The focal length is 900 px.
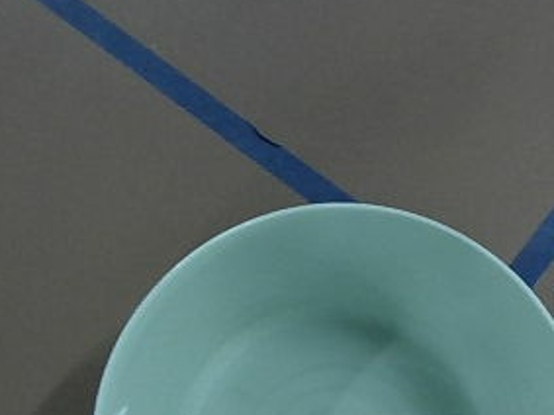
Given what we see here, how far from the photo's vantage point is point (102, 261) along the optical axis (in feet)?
0.945

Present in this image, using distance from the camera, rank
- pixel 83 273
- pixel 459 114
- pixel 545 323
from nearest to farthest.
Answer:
pixel 545 323 < pixel 83 273 < pixel 459 114

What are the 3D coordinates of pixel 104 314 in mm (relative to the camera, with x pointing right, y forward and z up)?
(-53, 280, -33)

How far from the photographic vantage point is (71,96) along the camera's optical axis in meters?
0.317

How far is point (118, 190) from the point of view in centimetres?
30.0

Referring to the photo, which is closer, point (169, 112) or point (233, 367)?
point (233, 367)

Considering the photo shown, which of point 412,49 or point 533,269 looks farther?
point 412,49

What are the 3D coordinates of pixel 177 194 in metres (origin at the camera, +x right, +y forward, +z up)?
(-0.032, 0.298, 0.004)

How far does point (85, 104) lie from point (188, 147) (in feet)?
0.130

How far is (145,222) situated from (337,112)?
7.5 centimetres

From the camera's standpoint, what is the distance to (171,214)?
29.5 centimetres

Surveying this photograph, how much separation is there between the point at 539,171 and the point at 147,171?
0.130 meters

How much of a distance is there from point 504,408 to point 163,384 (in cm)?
9.4

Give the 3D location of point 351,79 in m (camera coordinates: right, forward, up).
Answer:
(0.026, 0.317, 0.044)

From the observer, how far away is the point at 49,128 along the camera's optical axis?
312mm

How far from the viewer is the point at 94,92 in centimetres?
31.8

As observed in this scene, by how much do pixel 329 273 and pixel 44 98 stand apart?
0.404 feet

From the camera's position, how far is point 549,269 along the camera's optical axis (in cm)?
28.2

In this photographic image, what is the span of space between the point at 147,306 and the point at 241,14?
13.9 cm

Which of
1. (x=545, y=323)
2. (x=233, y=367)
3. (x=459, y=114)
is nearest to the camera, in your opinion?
(x=545, y=323)

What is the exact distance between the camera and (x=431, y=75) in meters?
0.317

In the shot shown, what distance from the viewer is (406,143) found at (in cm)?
30.4

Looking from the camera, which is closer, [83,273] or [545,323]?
[545,323]
